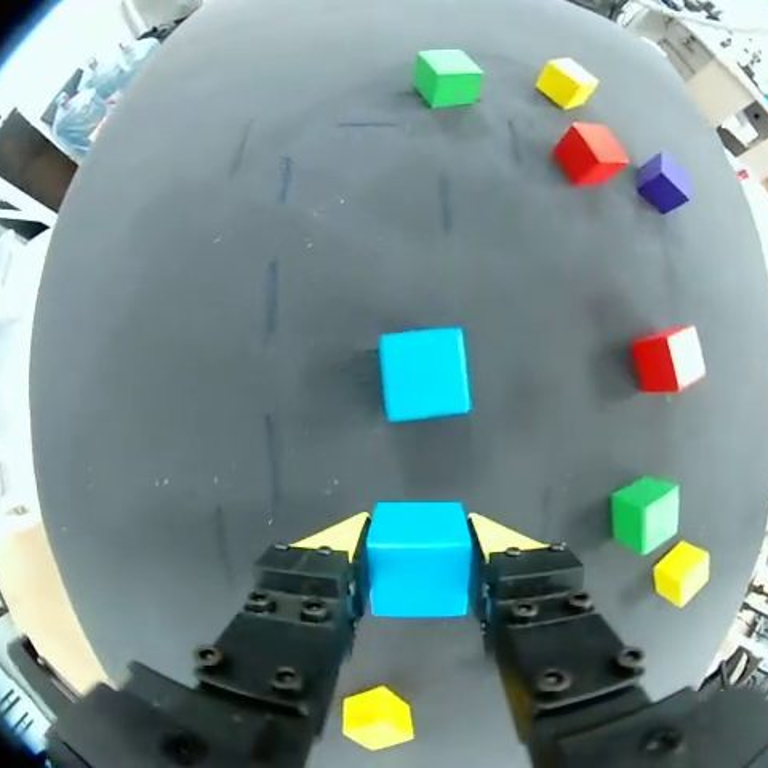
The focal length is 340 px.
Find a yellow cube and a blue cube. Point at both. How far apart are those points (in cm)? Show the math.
Yellow cube: at (682, 572), depth ≈ 14.3 cm
Blue cube: at (426, 384), depth ≈ 11.8 cm
Difference in the image plane ≈ 20.6 cm
Depth difference = 14.3 − 11.8 = 2.5 cm
Total distance = √(difference in the image plane² + depth difference²) = √(20.6² + 2.5²) = 20.8 cm
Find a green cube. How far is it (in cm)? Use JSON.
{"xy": [647, 508], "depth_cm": 13.2}
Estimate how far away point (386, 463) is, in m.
0.146
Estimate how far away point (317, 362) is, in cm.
14.3
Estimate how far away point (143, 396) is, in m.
0.130
